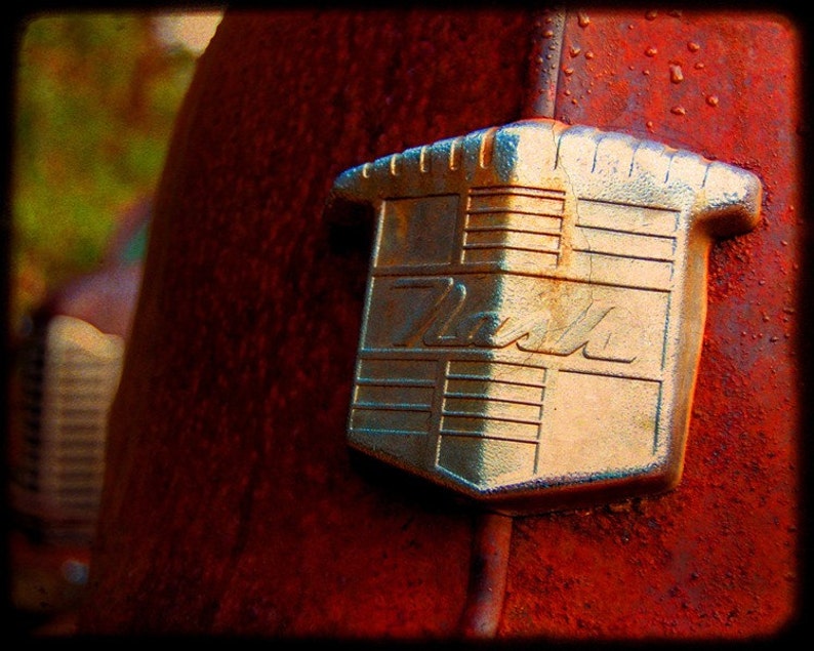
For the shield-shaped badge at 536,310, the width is 9 cm.
